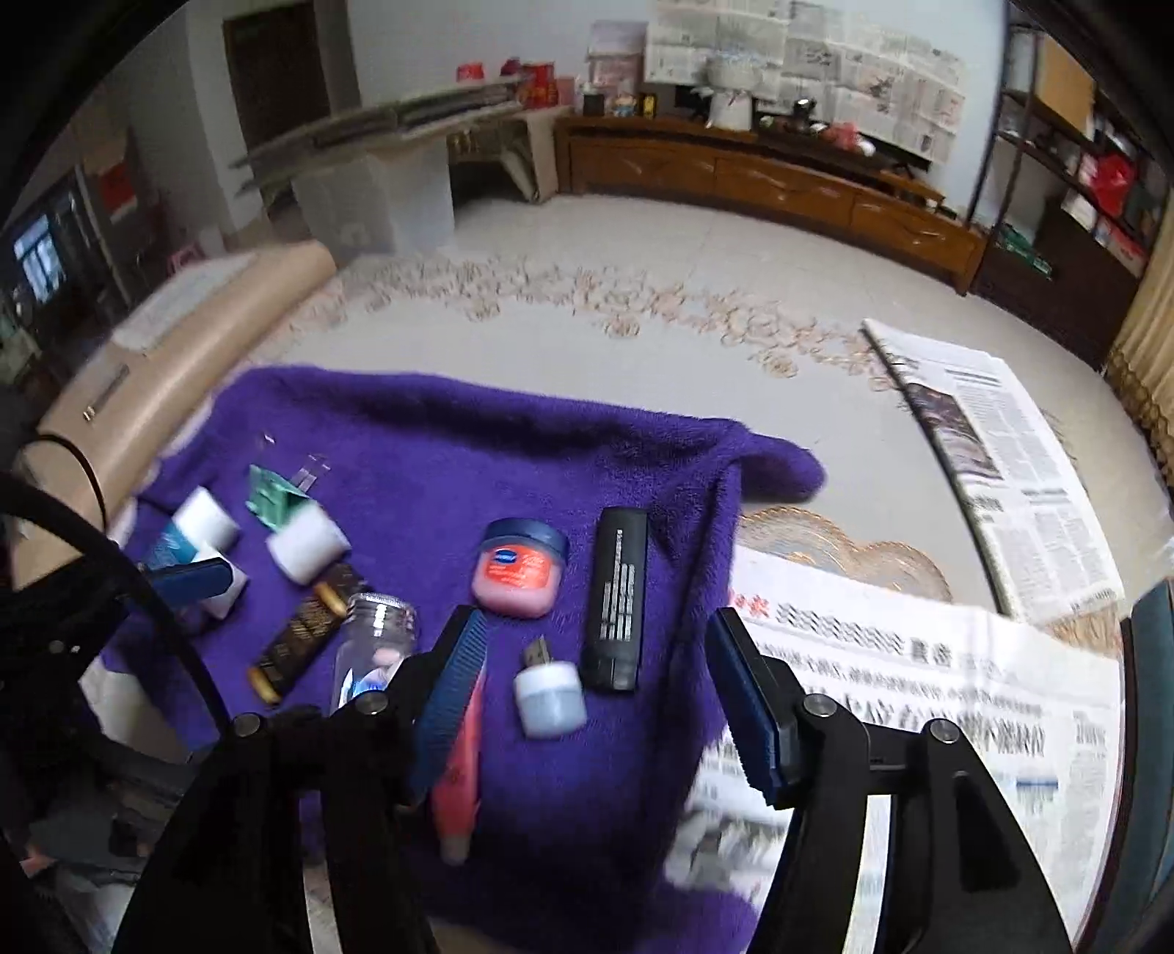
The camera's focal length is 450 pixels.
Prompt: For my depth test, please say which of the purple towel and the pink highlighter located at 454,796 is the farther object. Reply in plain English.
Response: The purple towel, I'd say.

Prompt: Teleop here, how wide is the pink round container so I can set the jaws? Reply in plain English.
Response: That'd be about 3 centimetres.

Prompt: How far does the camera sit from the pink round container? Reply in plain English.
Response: 17 centimetres or so.

